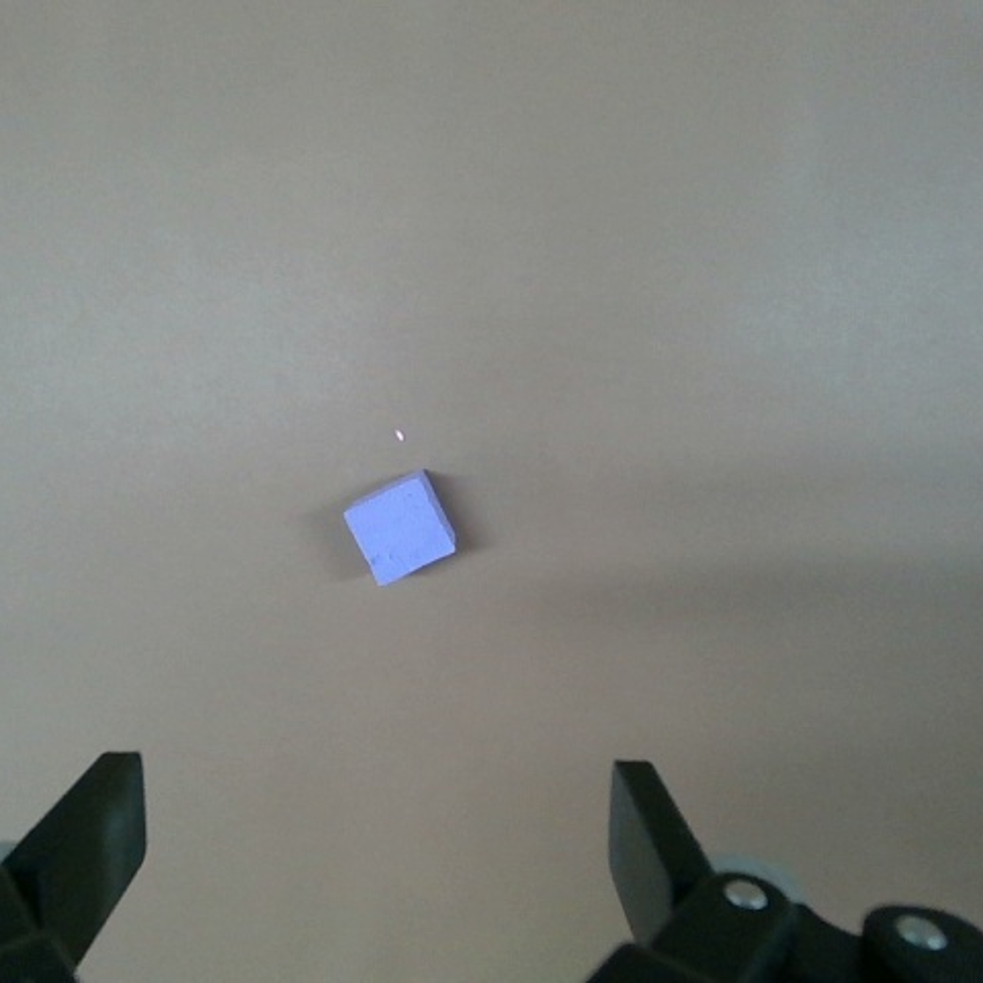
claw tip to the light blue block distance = 0.406 m.
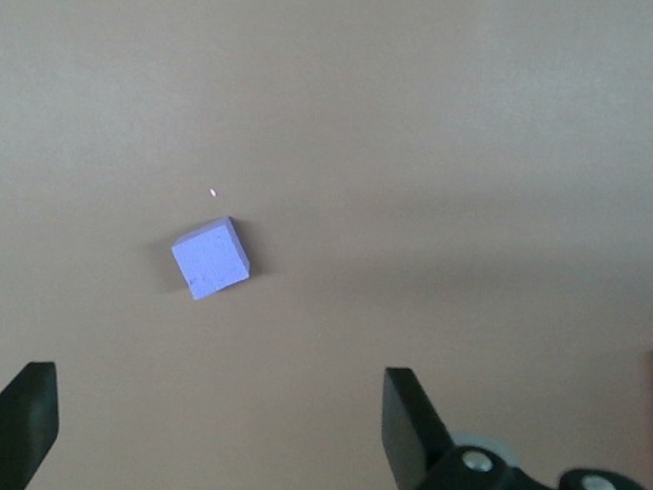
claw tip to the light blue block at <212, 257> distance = 0.401 m.
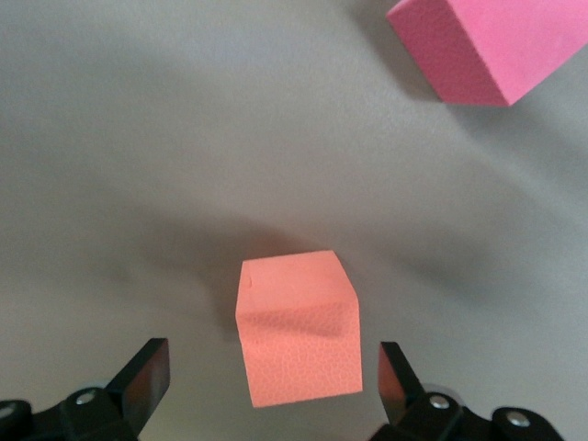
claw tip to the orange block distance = 0.023 m.
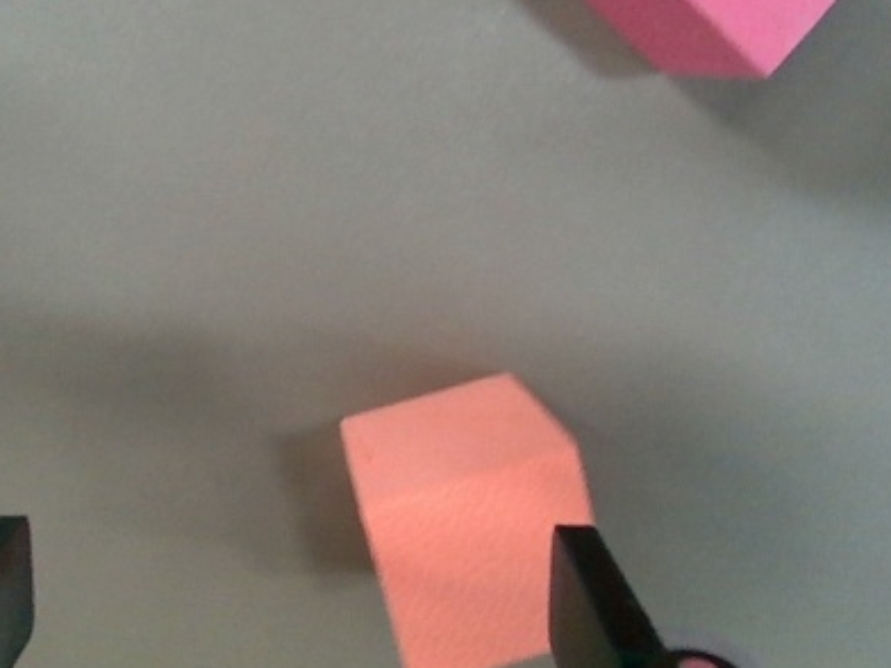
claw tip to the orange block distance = 0.077 m.
